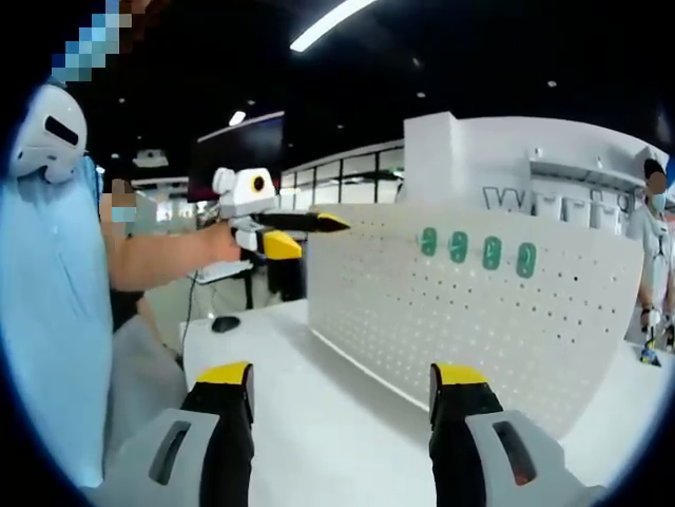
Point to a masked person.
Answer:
(652, 243)

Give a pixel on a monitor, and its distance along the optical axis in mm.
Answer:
(237, 153), 792 mm

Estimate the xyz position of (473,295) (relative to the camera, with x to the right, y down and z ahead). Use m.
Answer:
(0.189, 0.049, 0.280)

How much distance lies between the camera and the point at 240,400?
0.072 metres

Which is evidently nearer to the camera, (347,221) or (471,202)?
(347,221)

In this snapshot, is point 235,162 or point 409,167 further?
point 409,167

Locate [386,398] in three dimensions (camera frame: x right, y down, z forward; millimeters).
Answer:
(91, 278, 386)

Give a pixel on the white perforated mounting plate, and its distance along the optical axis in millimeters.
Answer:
(475, 317), 277 millimeters

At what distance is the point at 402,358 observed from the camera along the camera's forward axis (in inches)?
15.40

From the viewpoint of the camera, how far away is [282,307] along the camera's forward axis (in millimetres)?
811

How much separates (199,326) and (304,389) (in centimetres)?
42.0

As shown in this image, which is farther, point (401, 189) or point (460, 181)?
point (401, 189)

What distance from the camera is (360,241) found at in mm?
455

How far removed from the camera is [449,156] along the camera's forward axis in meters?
2.272

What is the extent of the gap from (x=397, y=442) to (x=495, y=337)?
0.233 metres

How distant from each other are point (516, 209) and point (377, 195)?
8.588ft

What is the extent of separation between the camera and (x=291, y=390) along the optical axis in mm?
401

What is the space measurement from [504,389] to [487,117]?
3109 mm

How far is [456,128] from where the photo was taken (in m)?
2.233

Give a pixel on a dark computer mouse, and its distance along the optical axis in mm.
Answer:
(225, 323), 598 mm

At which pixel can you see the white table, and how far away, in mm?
(316, 423), 320 mm

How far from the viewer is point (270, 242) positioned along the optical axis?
7.96 inches
